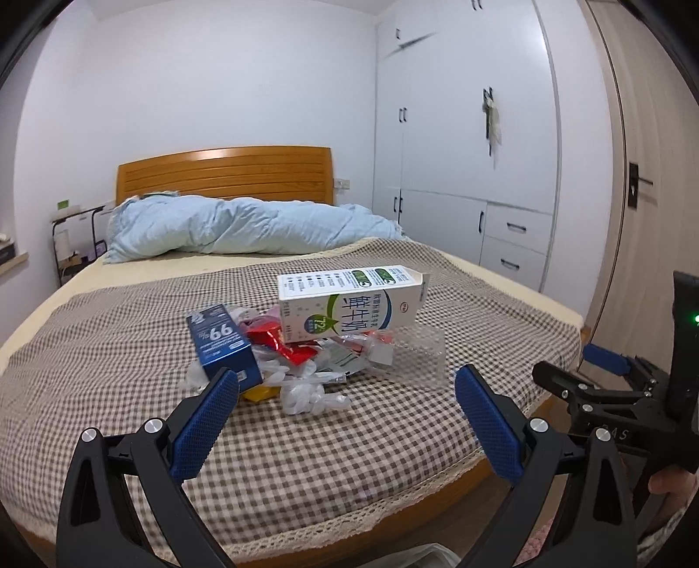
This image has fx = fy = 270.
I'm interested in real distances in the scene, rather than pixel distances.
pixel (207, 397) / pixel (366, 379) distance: 32.3 cm
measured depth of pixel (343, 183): 219.7 cm
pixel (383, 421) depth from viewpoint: 30.1 cm
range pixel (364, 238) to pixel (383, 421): 85.5 cm
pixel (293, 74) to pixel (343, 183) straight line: 110.9 cm
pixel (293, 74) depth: 164.1 cm
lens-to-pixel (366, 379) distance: 38.7 cm
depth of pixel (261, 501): 19.5 cm
